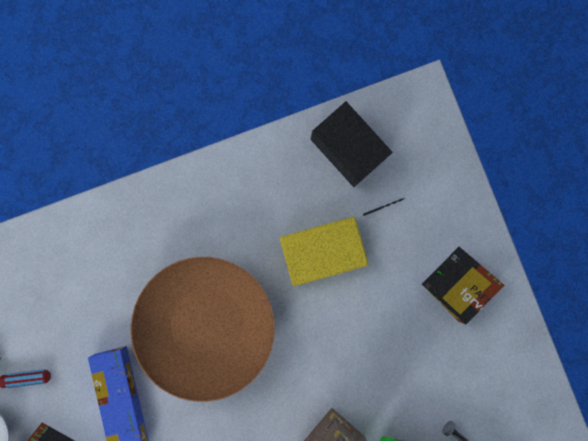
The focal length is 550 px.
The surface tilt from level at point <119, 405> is 0°.
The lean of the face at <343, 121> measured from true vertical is 90°.
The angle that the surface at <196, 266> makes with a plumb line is 46°.
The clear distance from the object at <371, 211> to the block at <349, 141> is 35 mm.
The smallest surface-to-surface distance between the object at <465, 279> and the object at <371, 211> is 92 mm.
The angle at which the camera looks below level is 87°.
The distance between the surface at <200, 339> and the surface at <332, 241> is 205 mm.
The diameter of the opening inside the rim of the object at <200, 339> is 168 mm.
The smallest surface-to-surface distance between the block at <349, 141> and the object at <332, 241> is 39 mm.
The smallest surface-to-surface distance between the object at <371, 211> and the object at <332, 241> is 14 mm.
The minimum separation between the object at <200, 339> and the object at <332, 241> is 36 mm.
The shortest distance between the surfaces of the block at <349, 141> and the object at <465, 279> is 146 mm.
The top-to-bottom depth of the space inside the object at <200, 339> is 37 mm.
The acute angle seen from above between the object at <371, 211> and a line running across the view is 22°.
